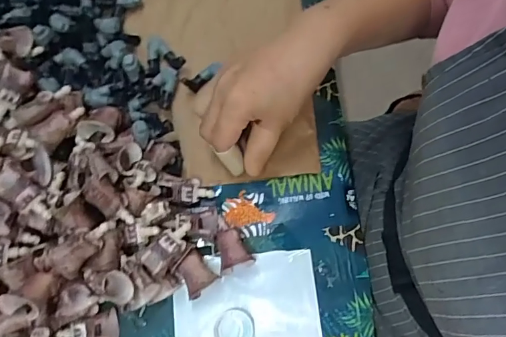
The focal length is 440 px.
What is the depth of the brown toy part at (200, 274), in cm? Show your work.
Edge pixels: (183, 257), (208, 286)
Physical size ≈ 3.2 cm
Size in pixels = √((208 - 183)² + (286 - 257)²) = 38 px
Distance from the camera = focal length · physical size / size in pixels = 440 · 3.2 / 38 = 37.1 cm
